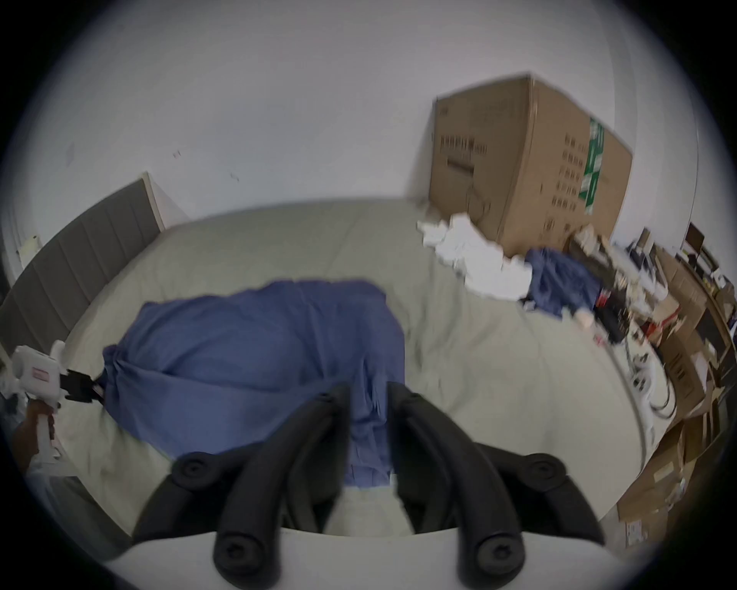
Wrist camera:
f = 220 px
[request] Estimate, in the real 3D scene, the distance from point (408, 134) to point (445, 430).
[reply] About 103.9 cm.
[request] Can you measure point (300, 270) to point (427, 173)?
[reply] About 79.1 cm.
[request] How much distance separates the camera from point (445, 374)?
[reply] About 27.9 cm.
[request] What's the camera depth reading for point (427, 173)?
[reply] About 89.3 cm.
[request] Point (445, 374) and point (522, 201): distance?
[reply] About 41.6 cm.
